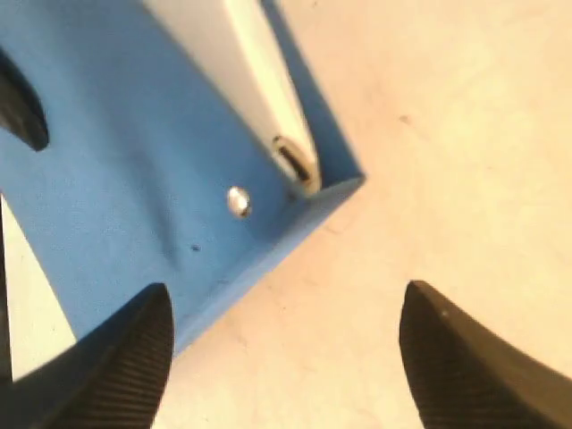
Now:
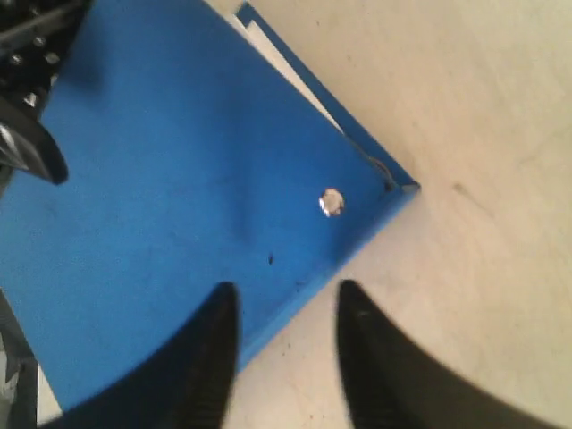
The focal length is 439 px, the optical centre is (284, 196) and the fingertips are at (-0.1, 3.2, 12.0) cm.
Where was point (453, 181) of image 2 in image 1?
[401, 114]
